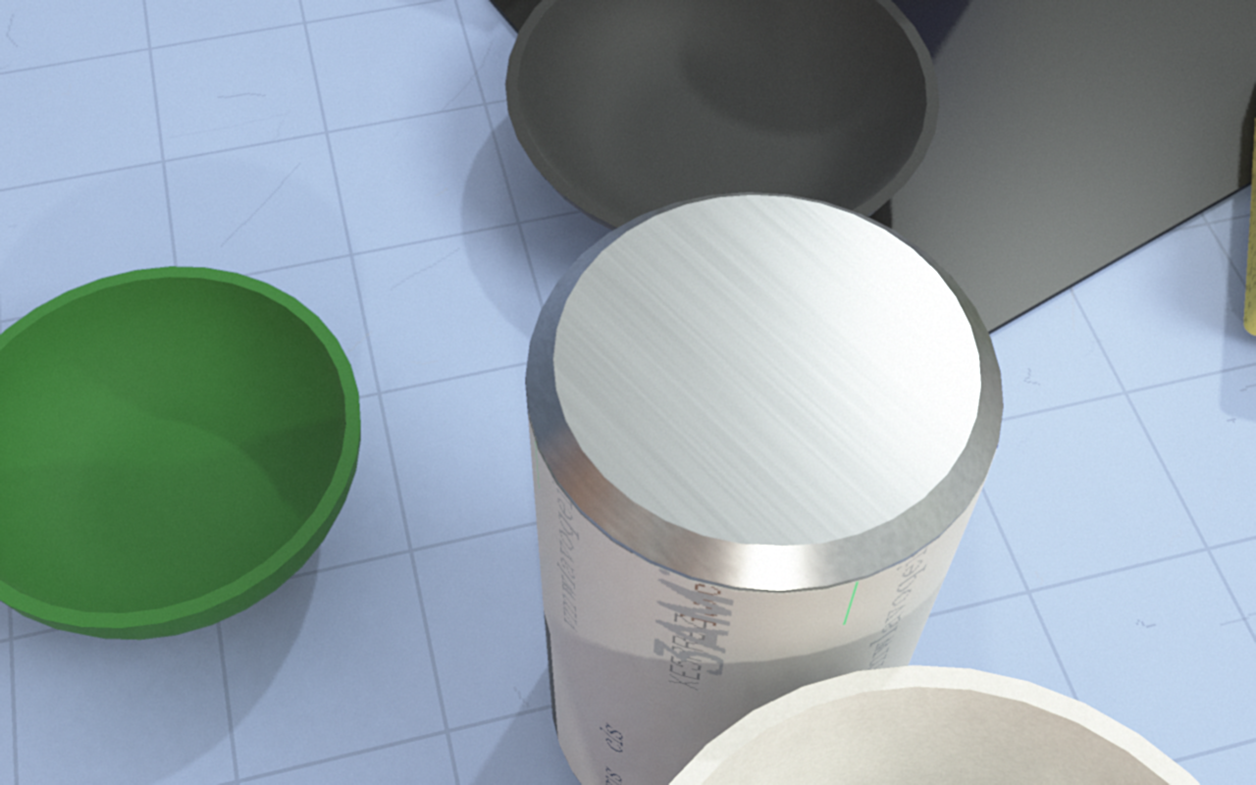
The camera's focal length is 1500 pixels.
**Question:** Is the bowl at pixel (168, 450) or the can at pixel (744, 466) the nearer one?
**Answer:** The can

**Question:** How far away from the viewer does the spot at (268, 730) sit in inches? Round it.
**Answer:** Approx. 12 inches

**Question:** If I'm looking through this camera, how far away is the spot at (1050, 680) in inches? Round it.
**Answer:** Approx. 12 inches

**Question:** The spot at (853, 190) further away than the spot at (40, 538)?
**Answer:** Yes

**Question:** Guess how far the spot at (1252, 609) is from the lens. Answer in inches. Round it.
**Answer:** Approx. 13 inches

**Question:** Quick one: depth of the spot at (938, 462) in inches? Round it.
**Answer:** Approx. 8 inches

